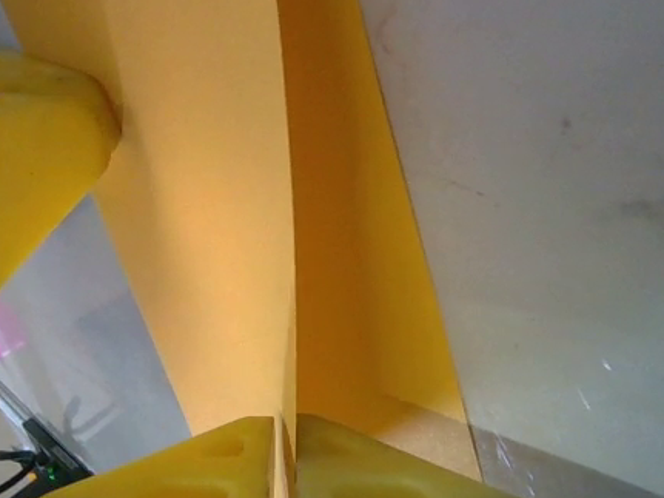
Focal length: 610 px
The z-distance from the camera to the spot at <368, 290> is 0.089 meters.
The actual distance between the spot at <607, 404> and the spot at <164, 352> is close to 0.123 meters.
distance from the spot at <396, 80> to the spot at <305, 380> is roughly 0.061 meters
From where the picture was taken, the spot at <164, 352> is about 0.166 meters away.
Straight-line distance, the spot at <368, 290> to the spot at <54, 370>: 0.280 meters.
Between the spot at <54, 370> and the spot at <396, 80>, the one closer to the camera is the spot at <396, 80>.
